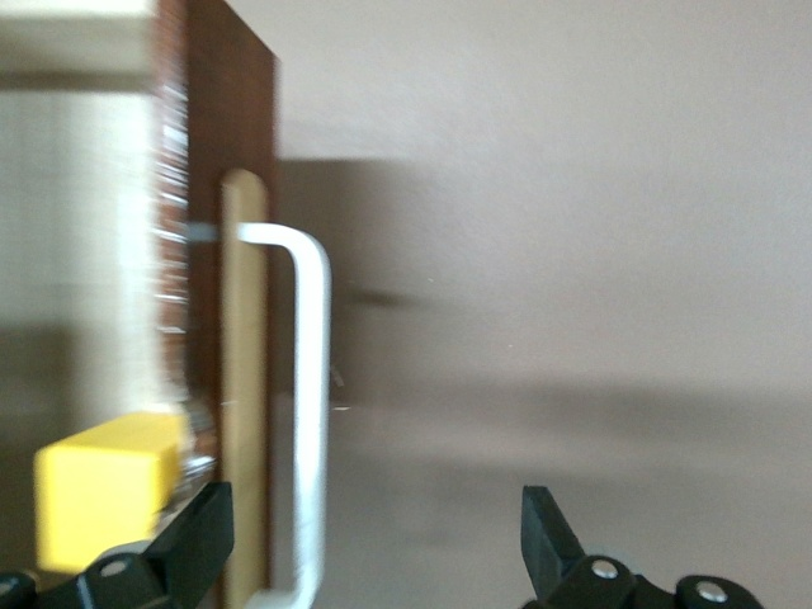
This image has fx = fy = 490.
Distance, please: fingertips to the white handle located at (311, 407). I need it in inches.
approximately 2 inches
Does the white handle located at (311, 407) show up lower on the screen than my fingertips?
no
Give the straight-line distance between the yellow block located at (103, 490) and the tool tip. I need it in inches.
approximately 4 inches
